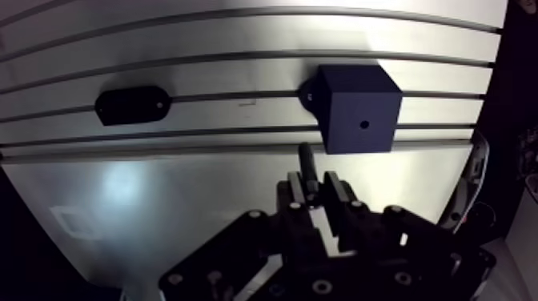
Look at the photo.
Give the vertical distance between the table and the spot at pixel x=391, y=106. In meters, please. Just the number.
0.068
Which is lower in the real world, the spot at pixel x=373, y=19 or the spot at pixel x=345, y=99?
spot at pixel x=373, y=19
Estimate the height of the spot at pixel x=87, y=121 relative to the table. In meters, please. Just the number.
0.000
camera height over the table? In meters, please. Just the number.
0.327
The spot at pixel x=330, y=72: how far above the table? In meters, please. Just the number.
0.024
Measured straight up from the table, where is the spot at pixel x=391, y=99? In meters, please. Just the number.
0.068
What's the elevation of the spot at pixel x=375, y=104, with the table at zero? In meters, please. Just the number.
0.068
